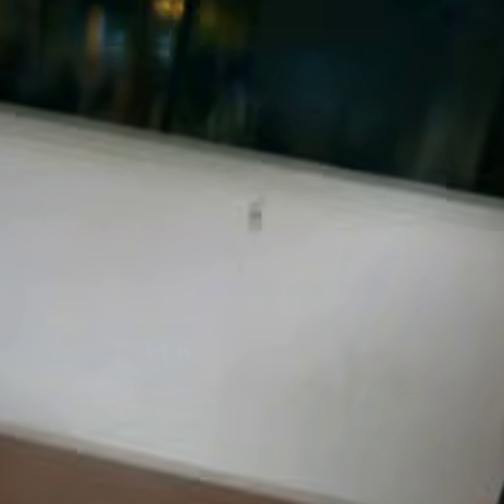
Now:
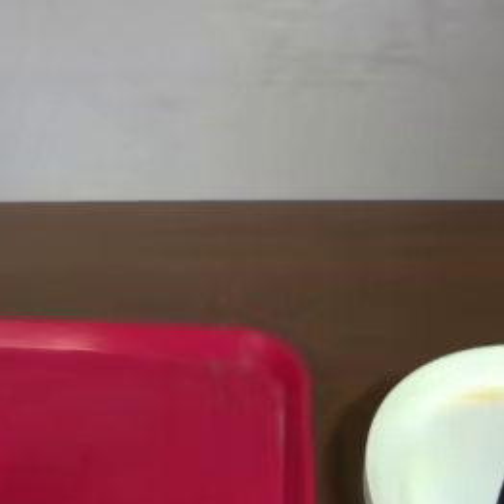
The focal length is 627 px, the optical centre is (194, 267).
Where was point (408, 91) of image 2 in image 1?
[333, 422]
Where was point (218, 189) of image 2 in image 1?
[177, 458]
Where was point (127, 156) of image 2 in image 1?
[113, 418]
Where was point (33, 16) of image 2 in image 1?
[71, 305]
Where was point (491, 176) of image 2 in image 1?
[387, 497]
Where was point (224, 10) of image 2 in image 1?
[210, 337]
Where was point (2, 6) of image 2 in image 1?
[50, 293]
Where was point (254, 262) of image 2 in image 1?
out of view
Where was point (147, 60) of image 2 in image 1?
[146, 355]
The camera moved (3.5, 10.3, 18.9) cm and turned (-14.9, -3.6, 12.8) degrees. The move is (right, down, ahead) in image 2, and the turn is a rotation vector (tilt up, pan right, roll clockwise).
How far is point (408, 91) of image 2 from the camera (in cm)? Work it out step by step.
Match in image 1: (333, 422)
Lens distortion: small
Without the rotation = (333, 422) rotated by (14.9, 3.6, -12.8) degrees = (384, 220)
Shift in y = 220 - 91 = 129 px
Pixels from centre = 220 - 267 = -47 px
Depth = (focal length × move down - pixels from centre × move ahead) / shift = (627 × 10.3 - (-47) × 18.9) / 129 = (6458.1 - (-888.3)) / 129 = 7346.4 / 129 = 56.9 cm
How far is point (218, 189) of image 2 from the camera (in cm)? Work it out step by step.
Match in image 1: (177, 458)
Lens distortion: small
Without the rotation = (177, 458) rotated by (14.9, 3.6, -12.8) degrees = (239, 286)
Shift in y = 286 - 189 = 97 px
Pixels from centre = 286 - 267 = 19 px
Depth = (focal length × move down - pixels from centre × move ahead) / shift = (627 × 10.3 - 19 × 18.9) / 97 = (6458.1 - 359.1) / 97 = 6099 / 97 = 62.9 cm
